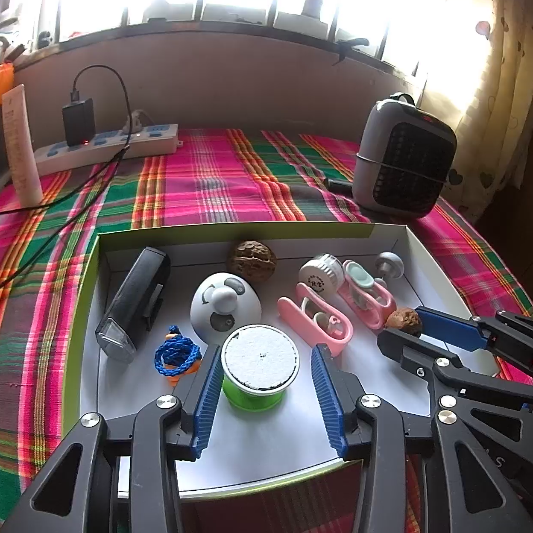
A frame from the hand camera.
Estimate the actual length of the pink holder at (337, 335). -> 4.4 cm
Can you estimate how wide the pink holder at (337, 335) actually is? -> 2.5 cm
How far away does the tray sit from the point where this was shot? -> 11.2 cm
